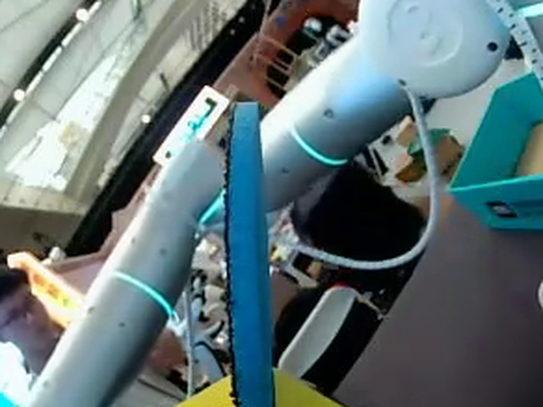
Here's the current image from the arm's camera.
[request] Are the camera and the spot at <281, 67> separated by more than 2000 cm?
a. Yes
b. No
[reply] b.
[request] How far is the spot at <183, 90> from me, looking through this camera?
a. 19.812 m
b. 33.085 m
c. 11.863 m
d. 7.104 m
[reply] d.
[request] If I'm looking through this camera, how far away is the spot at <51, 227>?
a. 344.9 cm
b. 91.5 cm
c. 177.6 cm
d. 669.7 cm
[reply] d.
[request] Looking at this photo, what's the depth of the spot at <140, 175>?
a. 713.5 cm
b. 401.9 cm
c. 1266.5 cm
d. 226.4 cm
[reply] a.
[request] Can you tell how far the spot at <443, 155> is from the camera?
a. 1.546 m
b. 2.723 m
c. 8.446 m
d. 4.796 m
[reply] b.
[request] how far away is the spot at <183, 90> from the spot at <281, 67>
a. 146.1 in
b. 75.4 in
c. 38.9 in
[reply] b.
